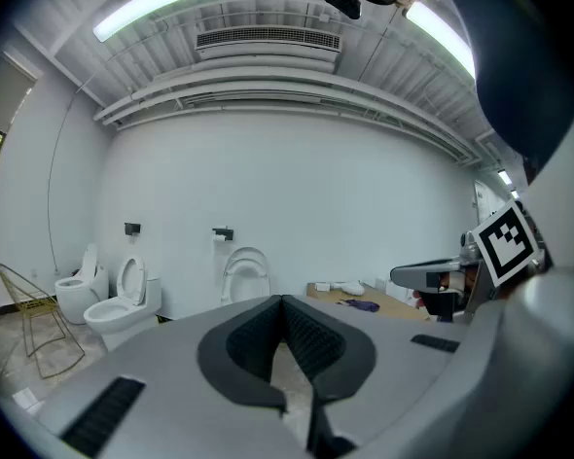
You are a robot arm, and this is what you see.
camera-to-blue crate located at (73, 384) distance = Blue crate not found
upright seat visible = Y
